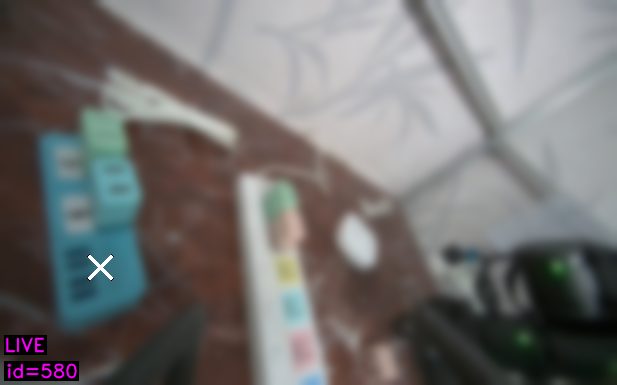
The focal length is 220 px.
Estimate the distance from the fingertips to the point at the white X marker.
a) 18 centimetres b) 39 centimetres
a) 18 centimetres
